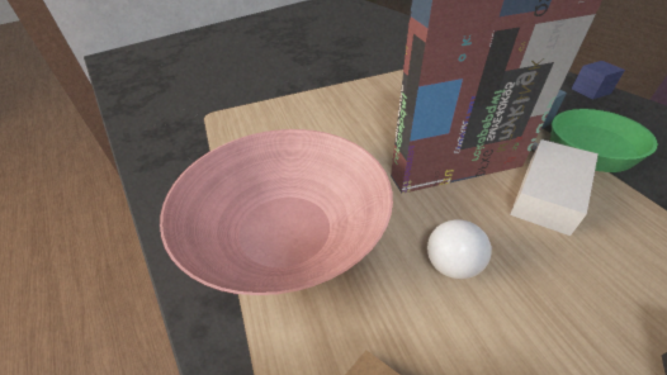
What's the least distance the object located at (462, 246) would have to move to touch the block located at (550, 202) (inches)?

2 inches

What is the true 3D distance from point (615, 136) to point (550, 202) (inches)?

6 inches

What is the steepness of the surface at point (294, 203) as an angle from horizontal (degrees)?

2 deg

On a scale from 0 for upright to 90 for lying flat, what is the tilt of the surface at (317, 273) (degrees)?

47 deg

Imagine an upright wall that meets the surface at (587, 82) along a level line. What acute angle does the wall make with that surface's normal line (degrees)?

90 deg

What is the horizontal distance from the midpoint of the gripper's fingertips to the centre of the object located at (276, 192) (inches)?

6 inches

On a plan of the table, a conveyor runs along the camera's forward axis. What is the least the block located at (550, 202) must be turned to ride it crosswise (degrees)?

58 deg

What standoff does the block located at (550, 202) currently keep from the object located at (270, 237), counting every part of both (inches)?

4 inches

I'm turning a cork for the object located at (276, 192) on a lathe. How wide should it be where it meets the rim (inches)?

6 inches

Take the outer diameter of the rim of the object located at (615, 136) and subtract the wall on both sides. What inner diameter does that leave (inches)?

3 inches

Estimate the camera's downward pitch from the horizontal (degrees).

43 deg

